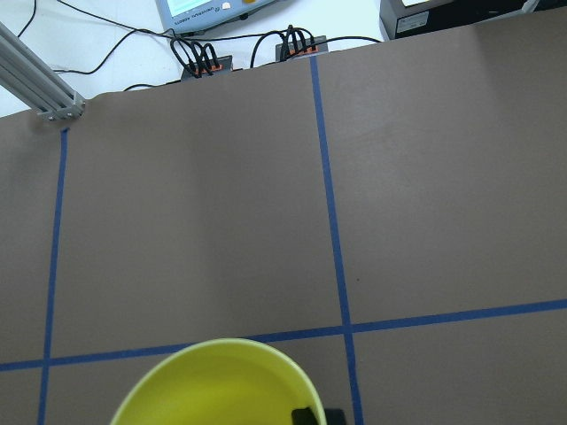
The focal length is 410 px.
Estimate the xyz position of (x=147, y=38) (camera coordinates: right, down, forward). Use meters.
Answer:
(-0.276, -0.350, 0.827)

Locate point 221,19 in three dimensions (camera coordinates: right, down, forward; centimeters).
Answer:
(-11.9, -36.5, 77.5)

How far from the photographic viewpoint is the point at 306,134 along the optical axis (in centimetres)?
58.0

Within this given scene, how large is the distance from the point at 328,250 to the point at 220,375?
1.124 ft

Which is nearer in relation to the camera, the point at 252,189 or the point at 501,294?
the point at 501,294

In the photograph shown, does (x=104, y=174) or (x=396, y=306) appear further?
(x=104, y=174)

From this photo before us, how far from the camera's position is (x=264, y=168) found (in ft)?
1.881

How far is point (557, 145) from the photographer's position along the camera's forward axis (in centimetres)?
51.6

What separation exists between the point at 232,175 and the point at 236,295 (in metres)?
0.168

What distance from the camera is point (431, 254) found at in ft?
1.638

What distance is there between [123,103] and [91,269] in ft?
0.875

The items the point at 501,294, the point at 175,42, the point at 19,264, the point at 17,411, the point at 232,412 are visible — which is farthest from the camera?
the point at 175,42

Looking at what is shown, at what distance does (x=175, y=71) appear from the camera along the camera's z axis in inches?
30.87

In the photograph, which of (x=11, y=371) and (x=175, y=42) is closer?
(x=11, y=371)

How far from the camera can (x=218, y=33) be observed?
789 mm

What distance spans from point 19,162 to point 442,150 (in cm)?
63.7

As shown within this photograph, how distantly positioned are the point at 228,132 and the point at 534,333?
0.465m

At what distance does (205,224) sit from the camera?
1.840 ft

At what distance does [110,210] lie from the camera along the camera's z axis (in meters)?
0.592

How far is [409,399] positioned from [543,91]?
432mm

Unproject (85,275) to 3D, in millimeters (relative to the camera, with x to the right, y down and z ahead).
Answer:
(-274, 90, 565)

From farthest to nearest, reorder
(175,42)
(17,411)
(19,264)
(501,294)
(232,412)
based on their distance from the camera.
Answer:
(175,42) → (19,264) → (17,411) → (501,294) → (232,412)

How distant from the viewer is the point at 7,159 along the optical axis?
2.137ft
